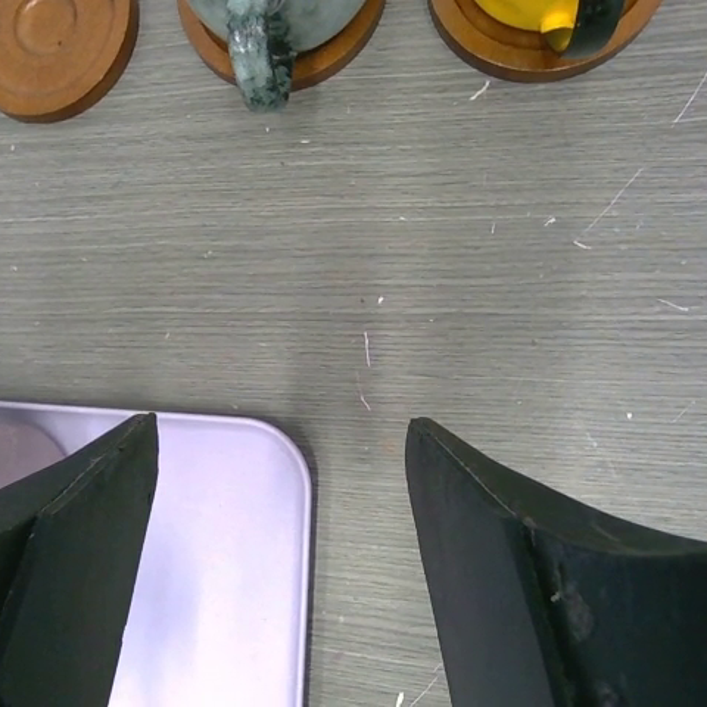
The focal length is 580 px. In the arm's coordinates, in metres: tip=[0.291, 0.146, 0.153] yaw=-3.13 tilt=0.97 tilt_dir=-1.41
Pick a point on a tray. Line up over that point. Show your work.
Tray: at (215, 629)
Going straight down, the gripper lands at: (347, 418)
Offset right in the picture: about -0.068 m
Offset up in the picture: about -0.108 m
Picture right, in the arm's axes = (cos(yaw), sin(yaw)) = (cos(-3.13), sin(-3.13)) = (-1.000, -0.012)
Picture up, in the arm's axes = (-sin(yaw), cos(yaw)) = (0.012, -1.000)
Move = offset right * picture right + offset up * picture up = -0.068 * (-1.000, -0.012) + (-0.108) * (0.012, -1.000) = (0.067, 0.109) m
Goal = tip + move = (0.291, 0.146) + (0.067, 0.109) = (0.358, 0.255) m
Distance to move = sqrt(0.067^2 + 0.109^2) = 0.128 m
Lined up before moving (within 0.02 m)? 0.128 >= 0.02, so no
